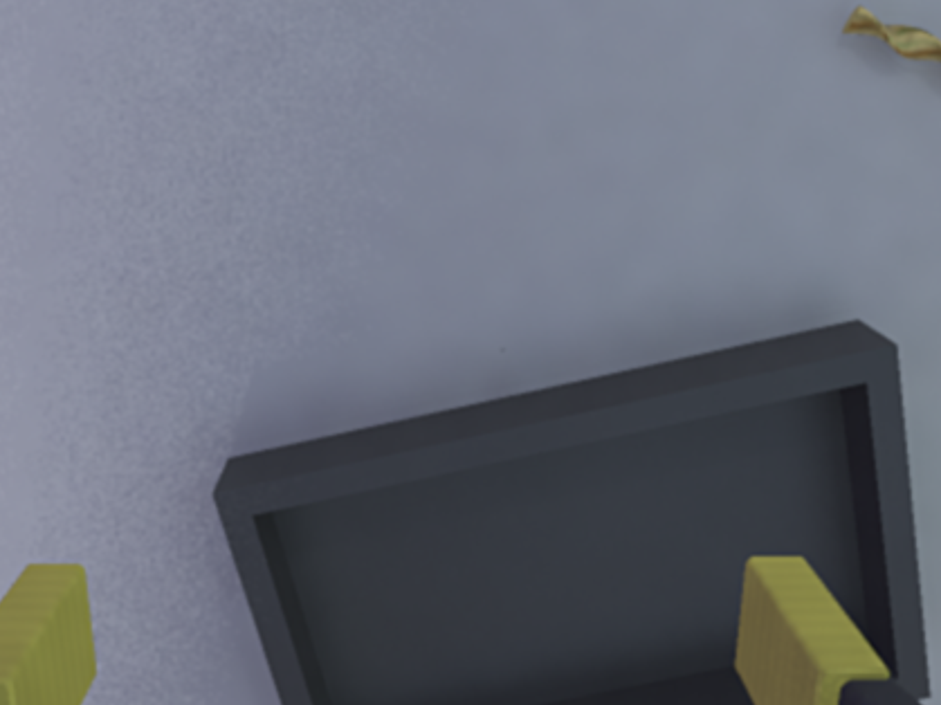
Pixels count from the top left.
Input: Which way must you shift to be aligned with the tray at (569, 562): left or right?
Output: right
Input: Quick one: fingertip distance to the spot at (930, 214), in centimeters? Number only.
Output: 15.6
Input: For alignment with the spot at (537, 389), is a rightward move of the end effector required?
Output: yes
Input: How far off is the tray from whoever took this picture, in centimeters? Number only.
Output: 24.1
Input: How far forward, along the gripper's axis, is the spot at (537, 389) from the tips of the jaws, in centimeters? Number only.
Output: 9.3
